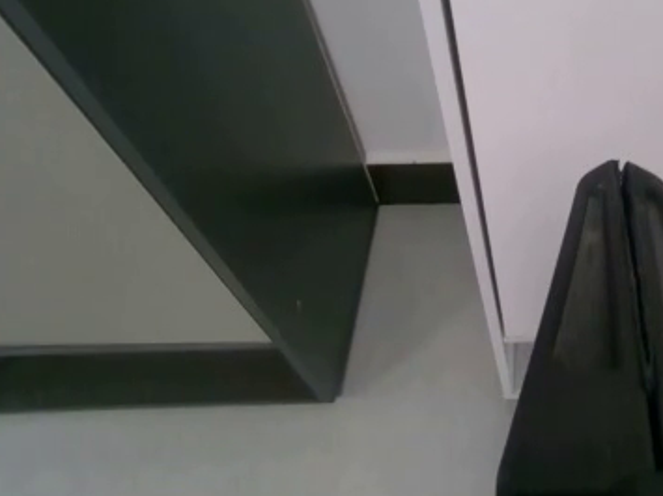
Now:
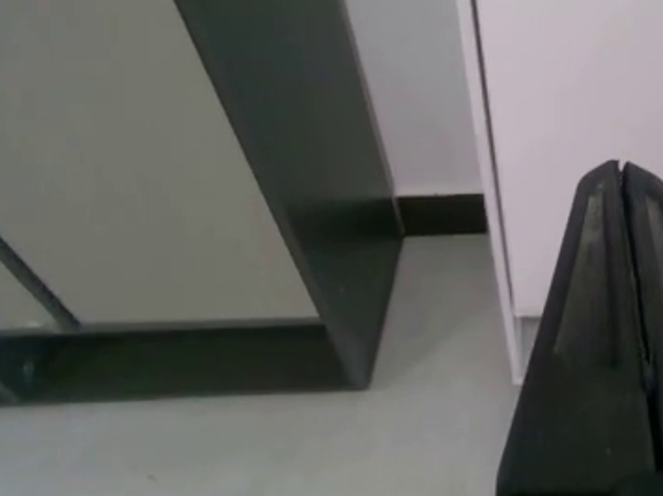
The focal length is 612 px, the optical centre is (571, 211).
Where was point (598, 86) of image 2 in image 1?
[624, 109]
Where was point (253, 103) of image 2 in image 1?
[149, 111]
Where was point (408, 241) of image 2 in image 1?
[384, 211]
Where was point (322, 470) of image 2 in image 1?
[288, 494]
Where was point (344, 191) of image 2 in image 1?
[299, 179]
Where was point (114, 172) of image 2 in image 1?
out of view
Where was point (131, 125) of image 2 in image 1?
out of view
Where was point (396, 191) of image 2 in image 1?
[368, 158]
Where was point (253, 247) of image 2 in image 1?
[178, 273]
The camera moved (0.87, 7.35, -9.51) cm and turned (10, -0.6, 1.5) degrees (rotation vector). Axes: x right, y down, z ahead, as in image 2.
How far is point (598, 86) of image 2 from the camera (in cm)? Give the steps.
Same point in image 1: (624, 109)
Lens distortion: small
With the camera's turn undone = (624, 109) rotated by (-10, 0.6, -1.5) degrees = (628, 215)
Disparity in y = 215 - 86 = 129 px
Pixels from centre = 215 - 211 = 4 px
Depth = (focal length · move down - pixels from centre · move ahead) / disparity = (612 · 7.35 - 4 · (-9.51)) / 129 = (4498.2 - (-38.04)) / 129 = 4536.24 / 129 = 35.2 cm
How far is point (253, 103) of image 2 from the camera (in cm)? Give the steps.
Same point in image 1: (149, 111)
Lens distortion: small
With the camera's turn undone = (149, 111) rotated by (-10, 0.6, -1.5) degrees = (162, 230)
Disparity in y = 230 - 103 = 127 px
Pixels from centre = 230 - 211 = 19 px
Depth = (focal length · move down - pixels from centre · move ahead) / disparity = (612 · 7.35 - 19 · (-9.51)) / 127 = (4498.2 - (-180.69)) / 127 = 4678.89 / 127 = 36.8 cm
